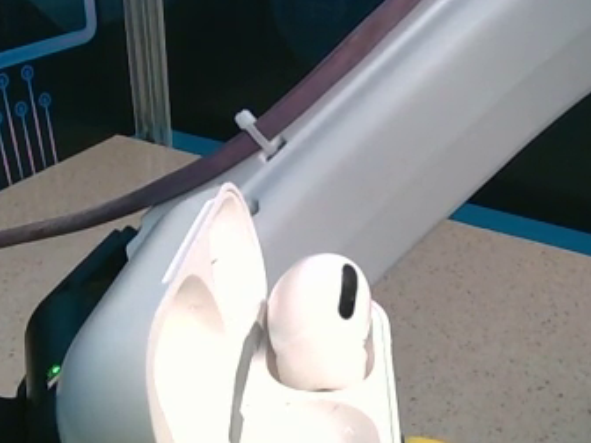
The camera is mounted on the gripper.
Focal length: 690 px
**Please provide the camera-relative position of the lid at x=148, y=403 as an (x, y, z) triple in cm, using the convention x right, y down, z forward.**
(-1.3, 1.5, 5.8)

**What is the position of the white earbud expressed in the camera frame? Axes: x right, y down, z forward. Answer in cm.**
(0.3, 1.2, 9.0)

